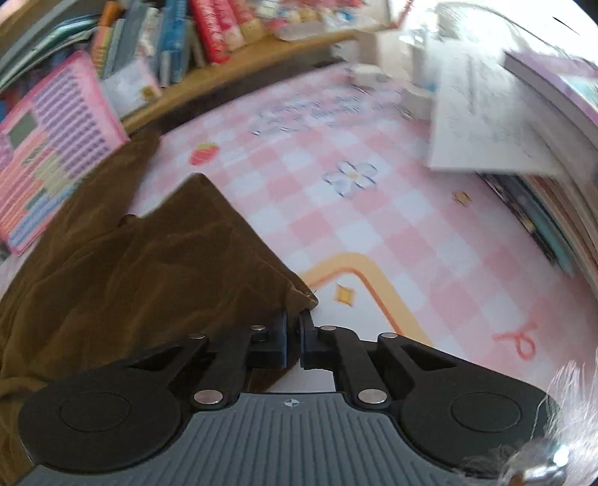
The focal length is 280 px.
i need the depth for the surface at x=150, y=67
a: 0.161 meters
b: 0.078 meters
c: 0.335 meters
d: 0.696 meters
Answer: c
Which is closer: the surface at x=165, y=261, the surface at x=198, y=393?
a: the surface at x=198, y=393
b: the surface at x=165, y=261
Answer: a
What's the range from the camera to the surface at x=160, y=251?
a: 0.308 meters
b: 0.194 meters
Answer: b
